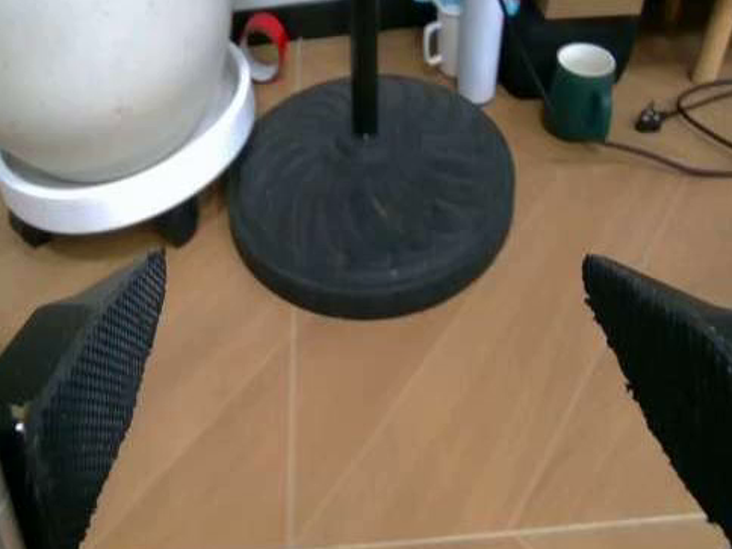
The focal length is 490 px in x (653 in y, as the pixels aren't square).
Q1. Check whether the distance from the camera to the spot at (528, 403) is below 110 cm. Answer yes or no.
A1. Yes

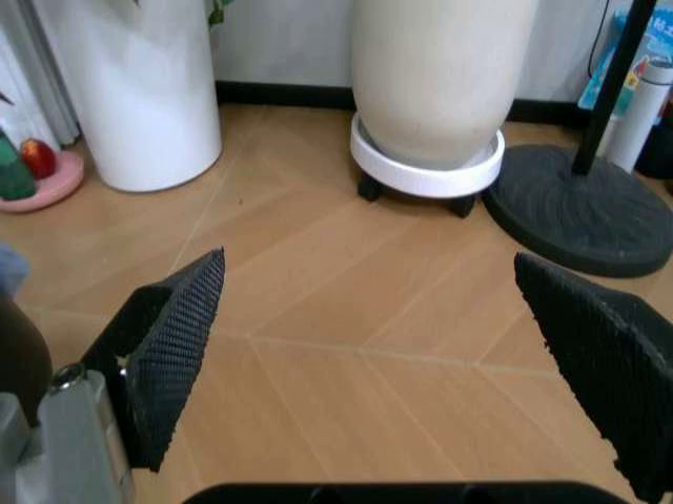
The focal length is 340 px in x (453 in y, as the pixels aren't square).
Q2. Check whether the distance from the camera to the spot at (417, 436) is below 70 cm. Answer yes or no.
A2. Yes

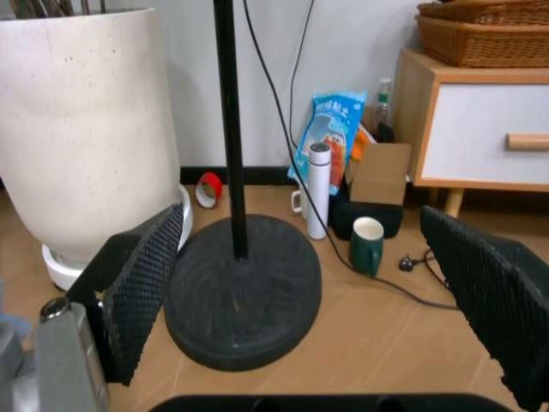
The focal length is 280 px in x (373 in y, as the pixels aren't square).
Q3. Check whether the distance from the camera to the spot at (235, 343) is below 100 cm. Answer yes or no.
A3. Yes

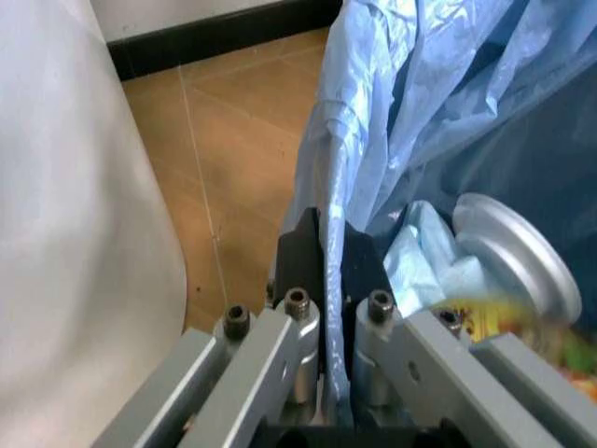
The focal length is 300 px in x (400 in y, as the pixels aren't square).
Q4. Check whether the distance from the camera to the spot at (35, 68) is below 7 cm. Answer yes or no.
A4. No

